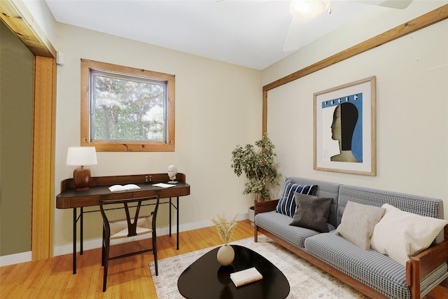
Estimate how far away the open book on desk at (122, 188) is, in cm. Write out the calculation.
Edges: (108, 189), (139, 186)
Real size ≈ 38.5 cm
Apparent size = √((139 - 108)² + (189 - 186)²) = 31 px
Focal length ≈ 200 px
Depth = focal length · real size / apparent size = 200 · 38.5 / 31 = 248.4 cm
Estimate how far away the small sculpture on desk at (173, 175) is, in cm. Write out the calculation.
Edges: (172, 164), (172, 183)
Real size ≈ 28.2 cm
Apparent size = 183 - 164 = 19 px
Depth = focal length · real size / apparent size = 200 · 28.2 / 19 = 296.8 cm
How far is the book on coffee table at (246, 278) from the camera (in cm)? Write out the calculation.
Edges: (232, 281), (259, 272)
Real size ≈ 22.2 cm
Apparent size = √((259 - 232)² + (281 - 272)²) = 28 px
Depth = focal length · real size / apparent size = 200 · 22.2 / 28 = 158.6 cm
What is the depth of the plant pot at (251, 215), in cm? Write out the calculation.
Edges: (252, 205), (252, 226)
Real size ≈ 36.8 cm
Apparent size = 226 - 205 = 21 px
Depth = focal length · real size / apparent size = 200 · 36.8 / 21 = 350.5 cm
